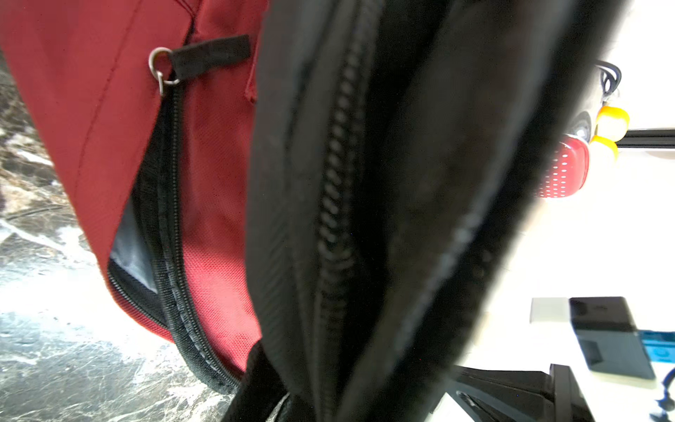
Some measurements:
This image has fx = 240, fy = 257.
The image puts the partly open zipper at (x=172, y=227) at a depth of 111 mm.
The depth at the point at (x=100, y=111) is 85 mm.
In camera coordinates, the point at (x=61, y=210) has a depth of 144 mm.
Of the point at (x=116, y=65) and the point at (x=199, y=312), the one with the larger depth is the point at (x=199, y=312).
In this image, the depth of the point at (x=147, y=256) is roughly 109 mm.
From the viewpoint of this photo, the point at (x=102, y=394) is 175 mm away.
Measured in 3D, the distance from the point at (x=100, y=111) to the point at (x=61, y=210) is 106 mm.
